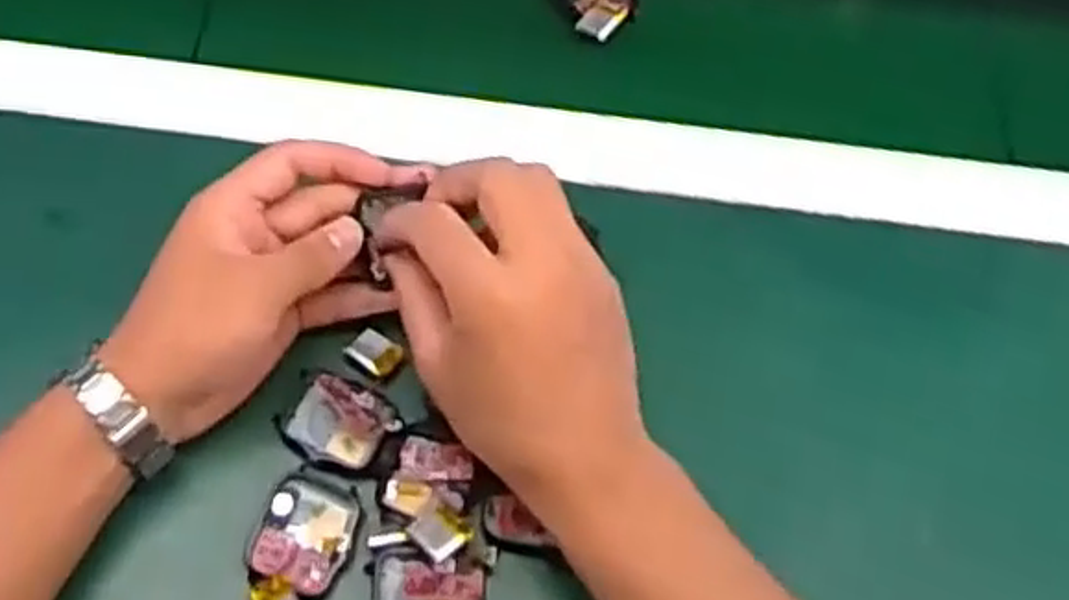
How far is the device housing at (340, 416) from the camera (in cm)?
49.3
